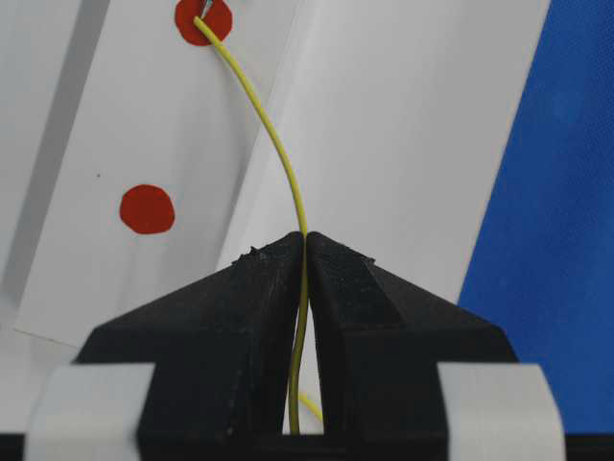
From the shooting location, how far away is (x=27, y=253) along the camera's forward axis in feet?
0.674

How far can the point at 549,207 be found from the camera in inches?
9.09

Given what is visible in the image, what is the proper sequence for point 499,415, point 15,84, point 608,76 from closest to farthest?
point 499,415
point 15,84
point 608,76

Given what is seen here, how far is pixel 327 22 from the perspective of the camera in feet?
0.701

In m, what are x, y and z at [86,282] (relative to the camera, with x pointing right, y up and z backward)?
(-0.065, -0.018, -0.190)

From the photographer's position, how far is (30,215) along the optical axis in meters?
0.205

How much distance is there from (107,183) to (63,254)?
2.6 cm

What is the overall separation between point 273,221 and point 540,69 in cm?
11.5

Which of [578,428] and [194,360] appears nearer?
[194,360]

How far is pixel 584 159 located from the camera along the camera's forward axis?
0.231m

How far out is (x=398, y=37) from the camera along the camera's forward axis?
0.713 feet

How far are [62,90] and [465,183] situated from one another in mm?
145

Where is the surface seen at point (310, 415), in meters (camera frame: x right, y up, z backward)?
(0.005, -0.069, -0.223)

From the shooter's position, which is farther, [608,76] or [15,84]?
[608,76]

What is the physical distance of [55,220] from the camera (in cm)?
18.7

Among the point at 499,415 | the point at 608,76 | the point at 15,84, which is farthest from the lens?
the point at 608,76

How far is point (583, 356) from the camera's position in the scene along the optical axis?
235 mm

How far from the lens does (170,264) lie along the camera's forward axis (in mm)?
193

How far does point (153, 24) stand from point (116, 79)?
0.78 inches

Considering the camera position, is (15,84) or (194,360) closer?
(194,360)

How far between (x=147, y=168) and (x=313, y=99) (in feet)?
0.210

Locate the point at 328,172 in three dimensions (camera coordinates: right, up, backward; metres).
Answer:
(0.011, 0.019, -0.217)

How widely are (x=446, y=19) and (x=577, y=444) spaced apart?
0.183m
